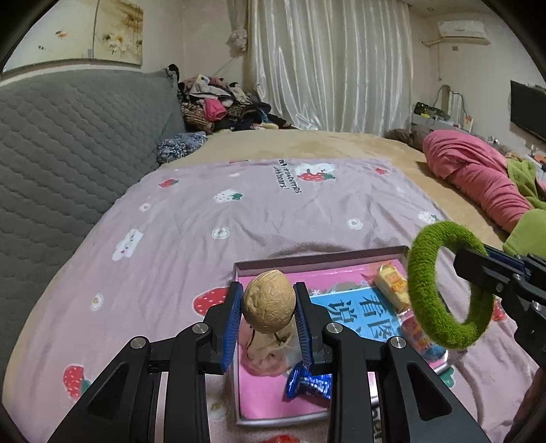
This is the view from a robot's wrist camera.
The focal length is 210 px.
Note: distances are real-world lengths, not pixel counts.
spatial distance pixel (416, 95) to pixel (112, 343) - 141.9in
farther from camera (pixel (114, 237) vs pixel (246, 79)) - Pixel (246, 79)
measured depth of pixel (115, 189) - 24.3in
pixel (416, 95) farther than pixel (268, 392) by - 69.8in
